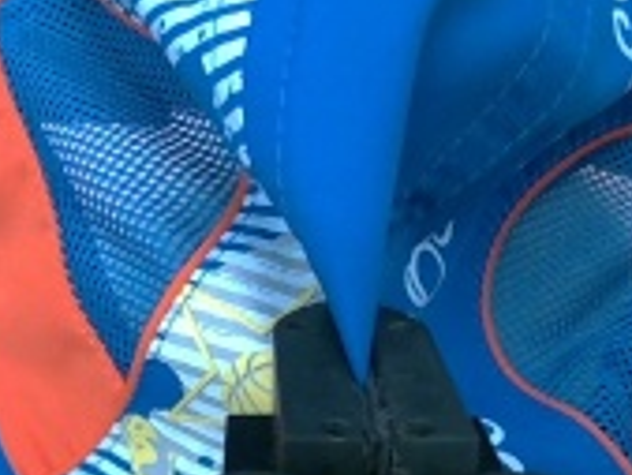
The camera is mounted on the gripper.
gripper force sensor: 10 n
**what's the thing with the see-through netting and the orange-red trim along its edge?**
it's a mesh panel on a piece of fabric, maybe a pocket or lining.

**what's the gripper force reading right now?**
10 n

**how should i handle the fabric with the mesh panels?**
pull it gently so the mesh doesn't snag or tear.

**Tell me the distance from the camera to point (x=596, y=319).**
Roughly 15 centimeters from the viewpoint.

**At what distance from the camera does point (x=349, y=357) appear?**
Its depth is about 9 centimeters.

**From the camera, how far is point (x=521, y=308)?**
Its depth is about 14 centimeters.

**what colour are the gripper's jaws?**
black

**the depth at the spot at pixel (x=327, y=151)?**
Estimated at 10 centimeters.

